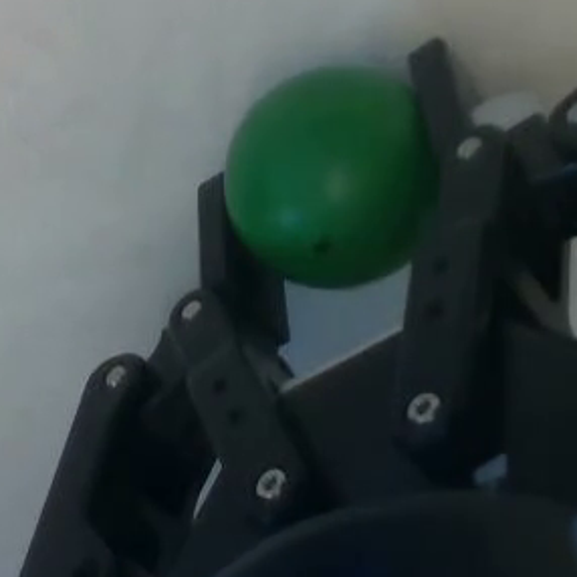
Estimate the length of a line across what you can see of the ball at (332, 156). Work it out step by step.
True size ≈ 4.2 cm
Endpoints: (332, 67), (332, 287)
Size in pixels = 287 - 67 = 220 px
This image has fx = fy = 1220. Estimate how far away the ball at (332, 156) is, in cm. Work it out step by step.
Depth = focal length × true size / size in pixels = 1220 × 4.2 / 220 = 23.3 cm
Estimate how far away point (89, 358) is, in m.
0.330
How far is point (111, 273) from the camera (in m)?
0.309
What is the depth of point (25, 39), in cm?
27.1
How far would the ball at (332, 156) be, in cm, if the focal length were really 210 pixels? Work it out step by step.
Depth = focal length × true size / size in pixels = 210 × 4.2 / 220 = 4.0 cm
